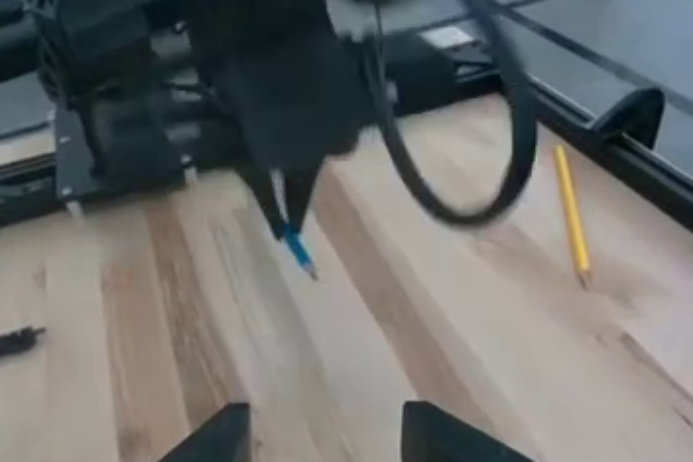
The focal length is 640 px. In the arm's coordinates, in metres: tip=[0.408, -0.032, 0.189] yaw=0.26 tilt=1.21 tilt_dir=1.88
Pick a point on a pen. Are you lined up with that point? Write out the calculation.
Pen: pixel (12, 343)
Spot straight below the gripper: below the image
Gap right in the image ≈ -0.213 m
Gap up in the image ≈ 0.250 m
Image right, in the arm's axes = (cos(yaw), sin(yaw)) = (cos(0.26), sin(0.26)) = (0.966, 0.257)
Image up, in the arm's axes = (-sin(yaw), cos(yaw)) = (-0.257, 0.966)
Move = gap right × image right + gap up × image up = -0.213 × (0.966, 0.257) + 0.250 × (-0.257, 0.966) = (-0.270, 0.187) m
New position = tip + move = (0.408, -0.032) + (-0.270, 0.187) = (0.138, 0.155) m
Distance to move = √((-0.270)² + 0.187²) = 0.328 m
Lined up (within 0.02 m)? 0.328 ≥ 0.02, so no
